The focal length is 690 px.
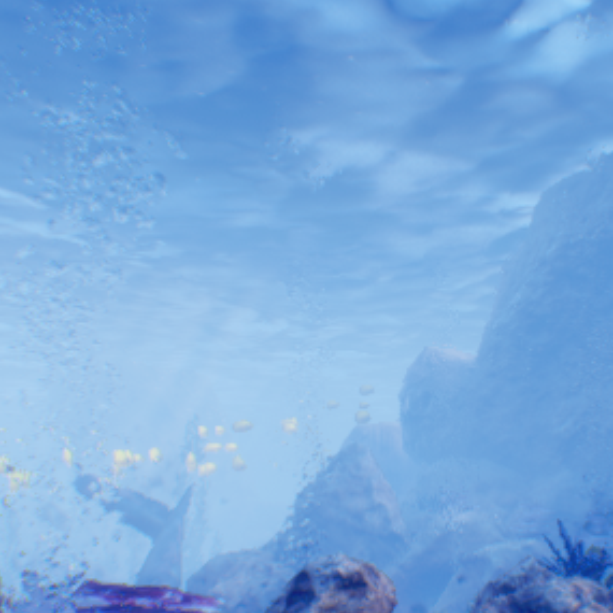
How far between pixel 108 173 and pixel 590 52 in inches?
523

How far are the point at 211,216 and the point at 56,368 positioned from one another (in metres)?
32.9

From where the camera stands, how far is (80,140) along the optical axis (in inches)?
748

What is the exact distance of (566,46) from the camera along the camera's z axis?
539 inches

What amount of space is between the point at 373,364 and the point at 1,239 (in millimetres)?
29506

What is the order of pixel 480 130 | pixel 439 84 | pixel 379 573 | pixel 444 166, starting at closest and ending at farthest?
pixel 379 573, pixel 439 84, pixel 480 130, pixel 444 166

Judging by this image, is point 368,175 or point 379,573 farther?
point 368,175

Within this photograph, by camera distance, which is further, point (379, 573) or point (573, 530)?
point (573, 530)

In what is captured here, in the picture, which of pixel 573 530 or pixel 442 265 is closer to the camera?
pixel 573 530

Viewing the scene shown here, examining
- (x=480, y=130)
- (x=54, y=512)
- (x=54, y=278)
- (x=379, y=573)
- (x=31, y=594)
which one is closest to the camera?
(x=379, y=573)

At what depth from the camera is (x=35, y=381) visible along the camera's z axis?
59.6 meters

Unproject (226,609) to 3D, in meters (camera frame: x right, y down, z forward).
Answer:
(-1.43, 5.85, 13.36)

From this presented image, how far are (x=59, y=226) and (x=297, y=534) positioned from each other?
13652 millimetres

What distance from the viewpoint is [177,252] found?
1074 inches

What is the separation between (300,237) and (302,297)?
26.7 feet

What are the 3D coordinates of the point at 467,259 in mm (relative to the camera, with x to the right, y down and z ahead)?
(6549, -1830, 26840)

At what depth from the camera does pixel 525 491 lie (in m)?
18.3

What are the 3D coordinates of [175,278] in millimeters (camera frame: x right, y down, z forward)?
(-5175, -1046, 30576)

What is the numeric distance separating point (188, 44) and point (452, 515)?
12.1 m

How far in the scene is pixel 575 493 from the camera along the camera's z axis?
1707 centimetres

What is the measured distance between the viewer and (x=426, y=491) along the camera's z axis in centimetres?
2043

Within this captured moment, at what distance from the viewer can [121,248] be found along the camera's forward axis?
27019 millimetres

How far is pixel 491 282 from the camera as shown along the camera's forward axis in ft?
98.0
